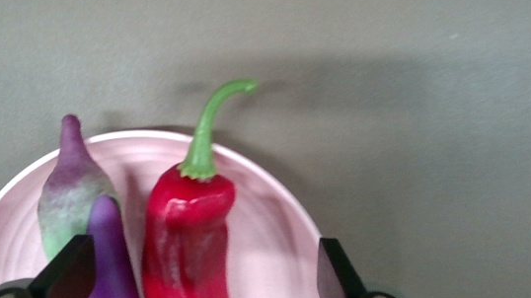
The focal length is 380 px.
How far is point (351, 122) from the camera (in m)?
0.21
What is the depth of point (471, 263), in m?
0.22
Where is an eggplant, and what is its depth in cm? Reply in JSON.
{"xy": [71, 194], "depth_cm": 16.8}
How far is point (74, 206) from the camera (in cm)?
16.6
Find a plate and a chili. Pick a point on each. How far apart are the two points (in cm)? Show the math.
Plate: pixel (277, 215), depth: about 20.4 cm
Chili: pixel (189, 250), depth: about 17.4 cm
Gap in the image plane: about 4.4 cm
Depth gap = 20.4 - 17.4 = 3.0 cm
Straight-line distance = sqrt(gap in the image plane^2 + depth gap^2) = sqrt(4.4^2 + 3.0^2) = 5.3 cm
